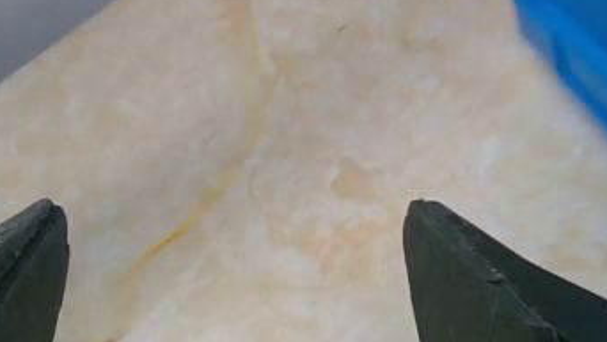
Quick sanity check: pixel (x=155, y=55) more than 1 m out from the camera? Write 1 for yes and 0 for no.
0
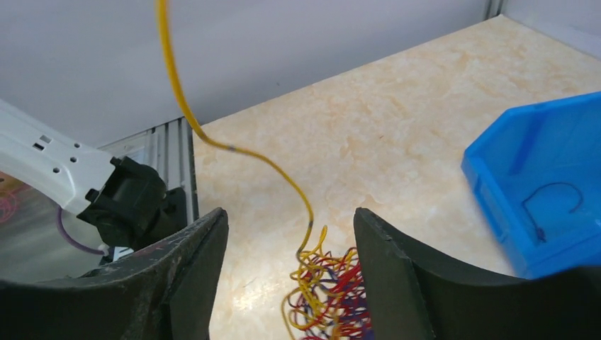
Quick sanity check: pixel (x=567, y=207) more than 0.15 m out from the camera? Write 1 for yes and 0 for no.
1
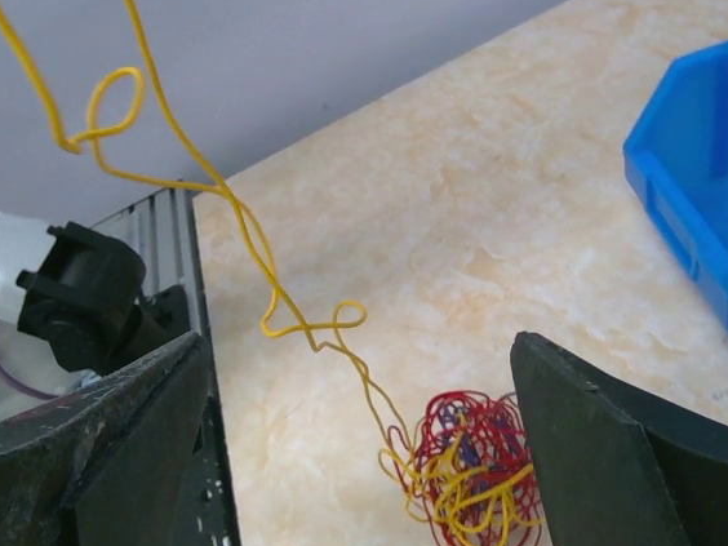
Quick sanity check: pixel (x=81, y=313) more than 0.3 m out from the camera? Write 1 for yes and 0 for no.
1
